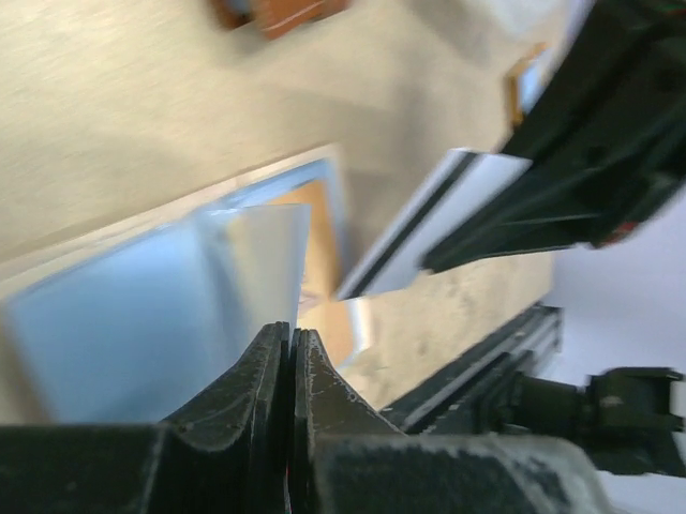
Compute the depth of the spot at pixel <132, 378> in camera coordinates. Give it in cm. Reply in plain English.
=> Looking through the camera, the spot at pixel <132, 378> is about 13.5 centimeters away.
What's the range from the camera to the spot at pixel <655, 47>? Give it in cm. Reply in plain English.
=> The camera is separated from the spot at pixel <655, 47> by 16.1 centimeters.
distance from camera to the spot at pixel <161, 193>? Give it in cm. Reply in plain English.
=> The z-distance from the camera to the spot at pixel <161, 193> is 14.1 centimeters.
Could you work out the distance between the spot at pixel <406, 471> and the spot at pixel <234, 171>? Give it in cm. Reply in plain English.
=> As the crow flies, the spot at pixel <406, 471> to the spot at pixel <234, 171> is 14.8 centimeters.
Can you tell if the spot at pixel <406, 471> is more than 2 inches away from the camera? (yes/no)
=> No
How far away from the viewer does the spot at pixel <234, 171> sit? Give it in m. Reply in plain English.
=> The range from the camera to the spot at pixel <234, 171> is 0.165 meters.
